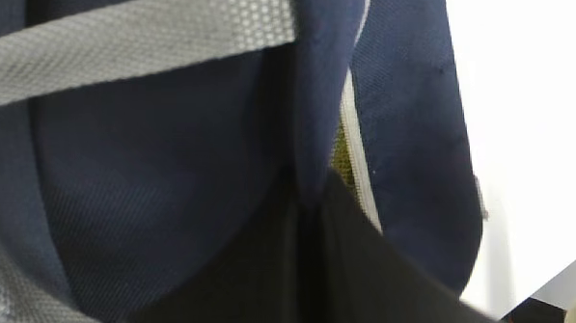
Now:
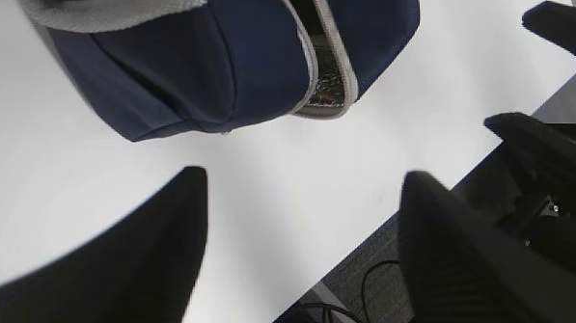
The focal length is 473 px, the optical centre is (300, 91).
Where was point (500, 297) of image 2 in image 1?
on the gripper
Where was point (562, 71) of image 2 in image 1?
[574, 251]
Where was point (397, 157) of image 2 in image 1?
hidden
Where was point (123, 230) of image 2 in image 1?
on the gripper
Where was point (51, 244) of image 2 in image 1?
hidden
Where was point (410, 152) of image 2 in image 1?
hidden
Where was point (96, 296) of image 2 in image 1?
on the gripper
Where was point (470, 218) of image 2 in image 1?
on the gripper
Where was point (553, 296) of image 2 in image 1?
on the gripper
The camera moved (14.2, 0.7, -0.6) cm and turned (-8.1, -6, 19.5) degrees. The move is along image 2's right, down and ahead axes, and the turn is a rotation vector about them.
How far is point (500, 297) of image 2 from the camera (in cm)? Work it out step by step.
Same point in image 1: it moves with the camera, so can't triangulate
Estimated depth ≈ 7.0 cm
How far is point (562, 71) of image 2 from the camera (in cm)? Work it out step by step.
Same point in image 1: (574, 251)
Lens distortion: small
Without the rotation = (574, 251) rotated by (8.1, 6, -19.5) degrees = (666, 77)
Shift in x = 666 − 562 = 104 px
Pixels from centre = 666 − 300 = 366 px
Depth = (focal length × move right − pixels from centre × move ahead) ÷ shift = (473 × 14.2 − 366 × (-0.6)) ÷ 104 = (6716.6 − (-219.6)) ÷ 104 = 6936.2 ÷ 104 = 66.7 cm
